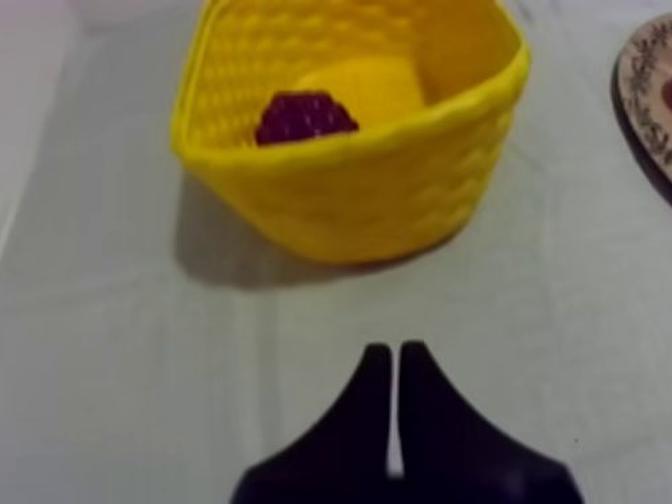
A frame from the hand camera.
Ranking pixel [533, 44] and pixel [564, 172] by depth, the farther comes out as pixel [533, 44].
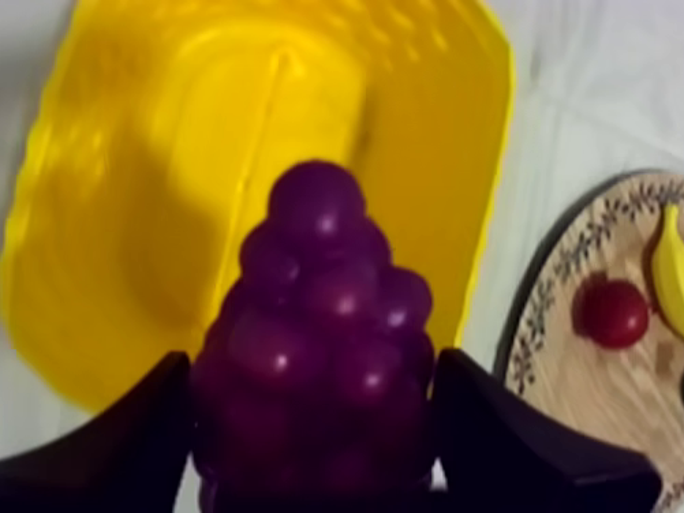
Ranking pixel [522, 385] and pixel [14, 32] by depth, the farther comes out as pixel [522, 385].
